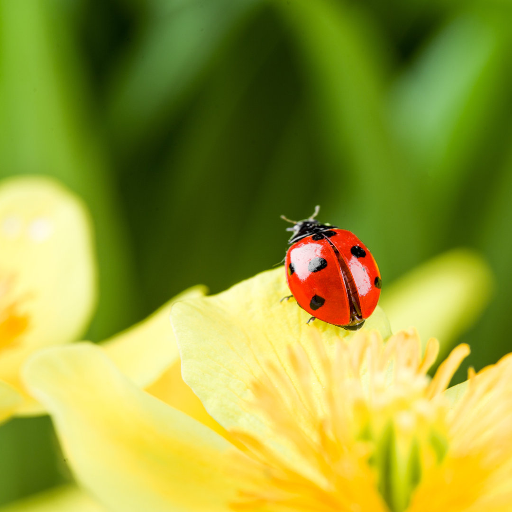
What distance separates the yellow petal seen at column 246, row 343 from the camera? Roughly is fine. Don't use digits.
six centimetres
